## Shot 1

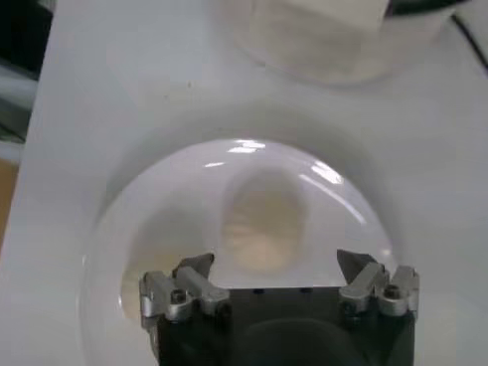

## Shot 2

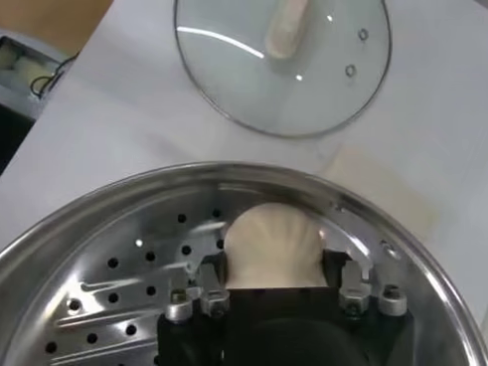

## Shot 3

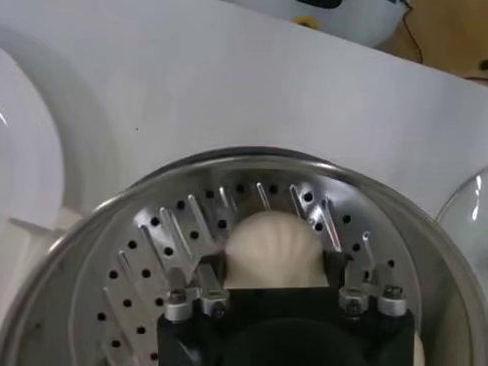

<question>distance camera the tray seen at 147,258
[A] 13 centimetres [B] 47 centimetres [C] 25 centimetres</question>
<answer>C</answer>
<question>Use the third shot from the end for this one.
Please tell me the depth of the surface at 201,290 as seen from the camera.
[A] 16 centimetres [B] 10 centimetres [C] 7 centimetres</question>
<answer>A</answer>
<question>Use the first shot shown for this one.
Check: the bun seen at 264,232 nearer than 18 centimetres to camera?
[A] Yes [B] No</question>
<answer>B</answer>
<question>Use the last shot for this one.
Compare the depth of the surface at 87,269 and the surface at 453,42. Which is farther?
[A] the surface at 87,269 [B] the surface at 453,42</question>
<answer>B</answer>
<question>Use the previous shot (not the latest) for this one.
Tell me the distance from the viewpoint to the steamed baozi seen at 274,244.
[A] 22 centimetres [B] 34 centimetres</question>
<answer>A</answer>
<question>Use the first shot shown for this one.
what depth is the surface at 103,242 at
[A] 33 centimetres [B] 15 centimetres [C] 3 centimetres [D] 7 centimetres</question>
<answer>A</answer>
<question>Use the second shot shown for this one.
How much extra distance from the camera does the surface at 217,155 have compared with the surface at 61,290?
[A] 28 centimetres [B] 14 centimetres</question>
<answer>B</answer>
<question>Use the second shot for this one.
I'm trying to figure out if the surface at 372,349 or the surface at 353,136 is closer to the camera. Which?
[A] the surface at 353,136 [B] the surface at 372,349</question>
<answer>B</answer>
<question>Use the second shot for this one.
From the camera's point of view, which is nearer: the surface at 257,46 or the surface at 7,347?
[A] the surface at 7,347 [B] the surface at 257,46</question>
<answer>A</answer>
